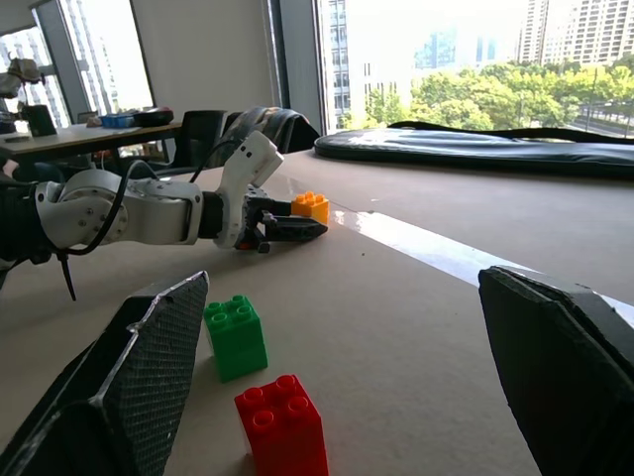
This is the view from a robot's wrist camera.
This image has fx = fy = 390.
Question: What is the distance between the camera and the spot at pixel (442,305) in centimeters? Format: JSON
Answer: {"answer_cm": 29.4}

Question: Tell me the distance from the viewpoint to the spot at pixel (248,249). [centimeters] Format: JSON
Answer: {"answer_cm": 41.9}

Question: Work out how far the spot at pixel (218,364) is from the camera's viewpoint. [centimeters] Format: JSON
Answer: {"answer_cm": 24.1}

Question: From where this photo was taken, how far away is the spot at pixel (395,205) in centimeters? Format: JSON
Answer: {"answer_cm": 50.7}

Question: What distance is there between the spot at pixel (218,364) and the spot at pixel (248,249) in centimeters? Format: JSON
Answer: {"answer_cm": 18.9}

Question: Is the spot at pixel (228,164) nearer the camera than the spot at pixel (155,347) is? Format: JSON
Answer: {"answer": false}

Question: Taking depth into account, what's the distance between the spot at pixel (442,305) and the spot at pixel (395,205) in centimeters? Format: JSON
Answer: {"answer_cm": 23.2}

